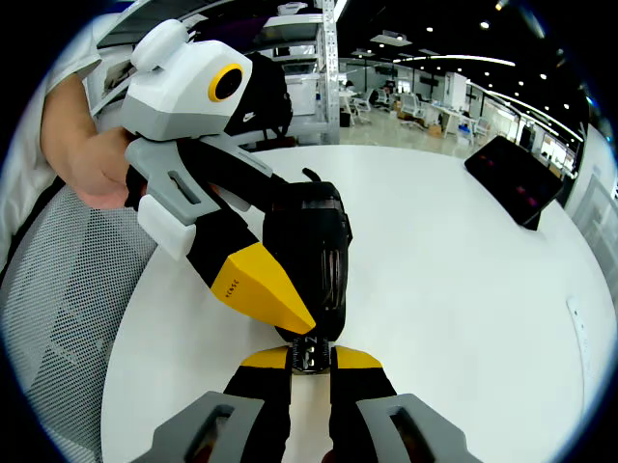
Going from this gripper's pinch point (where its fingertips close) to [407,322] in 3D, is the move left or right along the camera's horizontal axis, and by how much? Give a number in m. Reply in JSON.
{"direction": "right", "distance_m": 0.070}

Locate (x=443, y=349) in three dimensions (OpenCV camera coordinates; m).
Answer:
(0.101, 0.080, 0.118)

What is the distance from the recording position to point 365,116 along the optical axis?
3605 mm

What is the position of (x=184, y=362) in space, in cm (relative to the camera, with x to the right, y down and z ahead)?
(-9.9, 9.1, 11.8)

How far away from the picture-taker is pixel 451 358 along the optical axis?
0.366 ft

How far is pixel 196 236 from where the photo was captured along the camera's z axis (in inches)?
3.11

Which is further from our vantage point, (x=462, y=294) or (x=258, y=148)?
(x=258, y=148)

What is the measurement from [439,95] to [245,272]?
19.859ft

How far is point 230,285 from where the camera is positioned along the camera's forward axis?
8.2 centimetres

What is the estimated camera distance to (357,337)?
13.5 cm

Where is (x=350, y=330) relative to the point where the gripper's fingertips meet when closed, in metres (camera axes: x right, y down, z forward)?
(0.024, 0.000, 0.014)

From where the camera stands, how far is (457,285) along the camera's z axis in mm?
157

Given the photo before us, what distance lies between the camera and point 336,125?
2.448 feet

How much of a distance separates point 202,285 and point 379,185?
0.872ft

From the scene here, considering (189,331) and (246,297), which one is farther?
(189,331)

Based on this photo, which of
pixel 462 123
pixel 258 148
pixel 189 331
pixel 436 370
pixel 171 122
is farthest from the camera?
pixel 462 123

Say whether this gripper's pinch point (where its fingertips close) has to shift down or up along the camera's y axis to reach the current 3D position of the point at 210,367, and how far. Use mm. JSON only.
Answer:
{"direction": "down", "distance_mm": 28}

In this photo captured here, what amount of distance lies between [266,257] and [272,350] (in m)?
0.05

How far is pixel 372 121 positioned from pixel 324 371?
172.79 inches

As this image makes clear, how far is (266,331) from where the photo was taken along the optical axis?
0.463 feet

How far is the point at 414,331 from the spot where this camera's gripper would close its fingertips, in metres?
0.07

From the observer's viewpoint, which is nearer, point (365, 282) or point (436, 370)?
point (436, 370)

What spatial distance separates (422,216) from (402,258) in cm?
8.4

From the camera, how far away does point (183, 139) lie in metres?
0.10

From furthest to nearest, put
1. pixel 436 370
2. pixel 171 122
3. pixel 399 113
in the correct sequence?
pixel 399 113, pixel 436 370, pixel 171 122

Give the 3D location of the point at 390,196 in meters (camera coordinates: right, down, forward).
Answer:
(0.109, -0.068, 0.262)

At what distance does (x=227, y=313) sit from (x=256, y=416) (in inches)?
4.72
